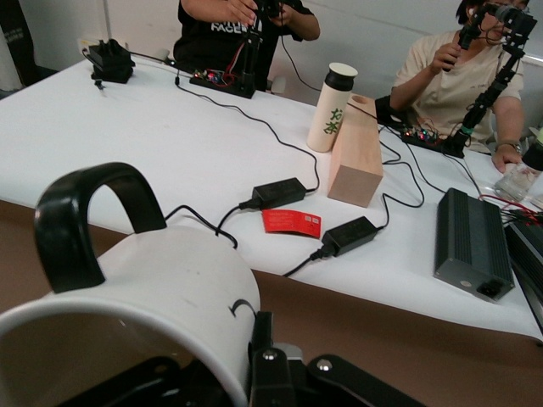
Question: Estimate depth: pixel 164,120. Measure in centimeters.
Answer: 82 centimeters or so.

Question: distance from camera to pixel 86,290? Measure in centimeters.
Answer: It's 10 centimeters away.

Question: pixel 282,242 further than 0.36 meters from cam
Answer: yes

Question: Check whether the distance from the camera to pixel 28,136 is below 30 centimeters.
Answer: no

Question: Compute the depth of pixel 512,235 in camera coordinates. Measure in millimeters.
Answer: Its depth is about 707 millimeters.

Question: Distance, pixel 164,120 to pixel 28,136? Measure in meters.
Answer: Close to 0.28 meters.

